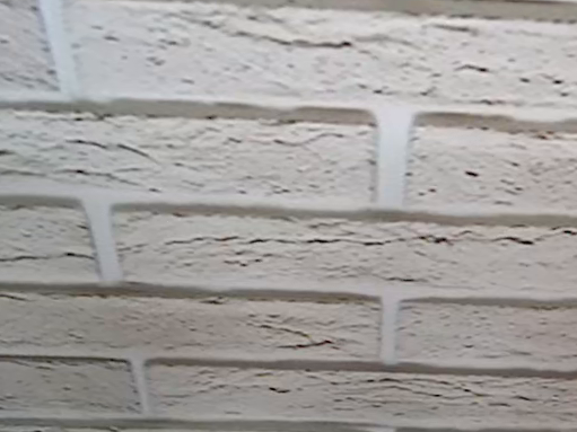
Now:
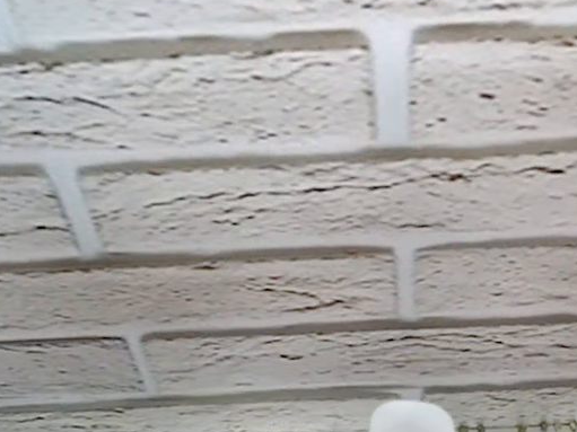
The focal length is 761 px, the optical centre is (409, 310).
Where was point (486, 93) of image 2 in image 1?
[471, 171]
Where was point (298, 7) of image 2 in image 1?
[320, 87]
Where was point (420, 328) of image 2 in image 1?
[398, 372]
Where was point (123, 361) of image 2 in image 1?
[124, 382]
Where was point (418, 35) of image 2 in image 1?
[418, 119]
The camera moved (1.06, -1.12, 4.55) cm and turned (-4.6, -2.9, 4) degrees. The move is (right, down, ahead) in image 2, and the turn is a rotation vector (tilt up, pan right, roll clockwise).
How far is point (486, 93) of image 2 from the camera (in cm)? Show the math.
Same point in image 1: (471, 171)
Lens distortion: small, but non-square pixels can throw off triangulation
Depth by eye ≈ 29.1 cm
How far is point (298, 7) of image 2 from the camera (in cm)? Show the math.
Same point in image 1: (320, 87)
Lens distortion: small, but non-square pixels can throw off triangulation
Depth by eye ≈ 26.8 cm
